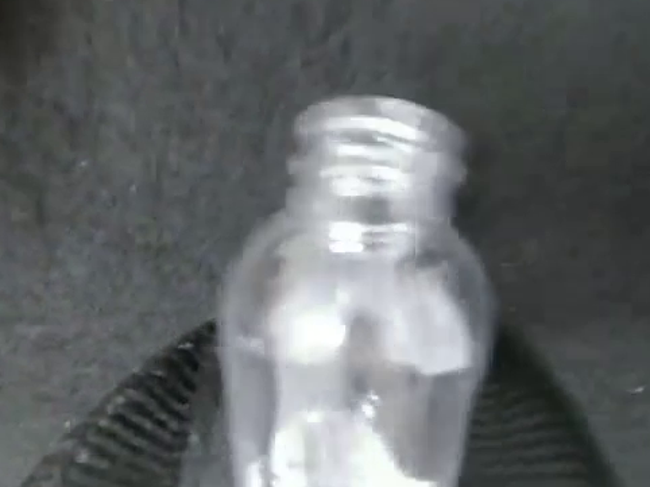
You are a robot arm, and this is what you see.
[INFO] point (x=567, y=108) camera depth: 101 mm
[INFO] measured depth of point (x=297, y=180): 105 mm
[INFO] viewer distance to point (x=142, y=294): 126 mm
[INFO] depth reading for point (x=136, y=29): 98 mm
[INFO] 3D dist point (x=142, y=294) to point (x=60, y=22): 54 mm
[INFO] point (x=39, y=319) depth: 131 mm
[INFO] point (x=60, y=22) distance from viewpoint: 98 mm
